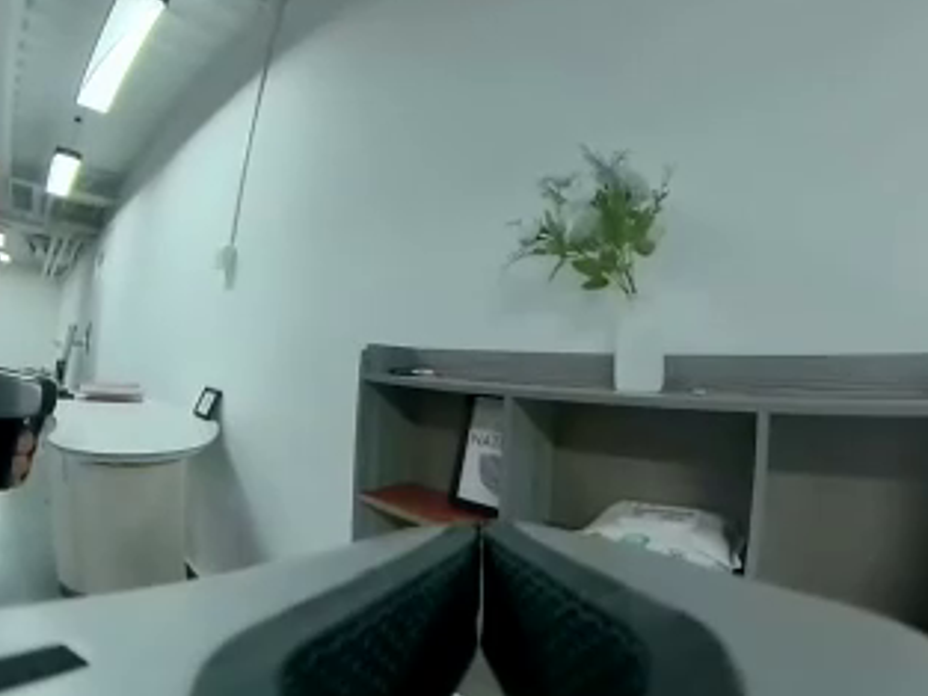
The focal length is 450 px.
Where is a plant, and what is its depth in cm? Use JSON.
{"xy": [600, 220], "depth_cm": 56.0}
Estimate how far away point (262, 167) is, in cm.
147.3
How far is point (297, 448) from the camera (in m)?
1.098
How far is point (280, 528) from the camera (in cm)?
110.5
